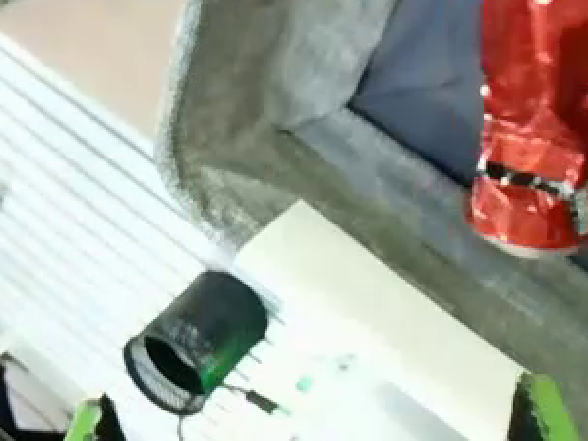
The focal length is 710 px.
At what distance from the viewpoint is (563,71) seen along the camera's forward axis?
0.217m

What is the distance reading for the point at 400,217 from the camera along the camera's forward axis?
317mm

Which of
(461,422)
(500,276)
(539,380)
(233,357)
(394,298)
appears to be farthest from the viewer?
(233,357)

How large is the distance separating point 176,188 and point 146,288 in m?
0.421

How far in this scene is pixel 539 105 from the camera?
22.5cm

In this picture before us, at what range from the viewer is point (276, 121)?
0.316 meters

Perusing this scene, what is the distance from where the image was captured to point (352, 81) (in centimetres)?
29.7

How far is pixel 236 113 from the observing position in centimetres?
29.7

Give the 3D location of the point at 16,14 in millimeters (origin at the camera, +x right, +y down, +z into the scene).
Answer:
(-160, -119, 383)

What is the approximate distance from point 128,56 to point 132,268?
337mm

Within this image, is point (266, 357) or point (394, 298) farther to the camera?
point (266, 357)

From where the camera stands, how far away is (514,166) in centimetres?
23.8

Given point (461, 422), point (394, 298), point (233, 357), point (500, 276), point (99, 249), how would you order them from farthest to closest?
1. point (99, 249)
2. point (233, 357)
3. point (500, 276)
4. point (394, 298)
5. point (461, 422)

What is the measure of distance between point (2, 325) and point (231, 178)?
655 millimetres

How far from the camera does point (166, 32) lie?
1.125 ft

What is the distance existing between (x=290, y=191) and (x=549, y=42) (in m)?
0.126

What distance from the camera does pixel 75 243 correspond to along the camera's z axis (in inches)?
27.03

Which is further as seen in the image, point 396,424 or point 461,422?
point 396,424

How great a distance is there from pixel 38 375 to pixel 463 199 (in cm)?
69.9

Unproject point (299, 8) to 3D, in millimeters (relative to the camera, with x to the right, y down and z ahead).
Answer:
(2, -85, 279)

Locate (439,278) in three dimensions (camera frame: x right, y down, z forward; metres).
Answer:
(0.063, 0.025, 0.304)

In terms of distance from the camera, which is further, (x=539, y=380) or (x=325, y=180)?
(x=325, y=180)

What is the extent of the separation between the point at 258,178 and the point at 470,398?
0.402ft
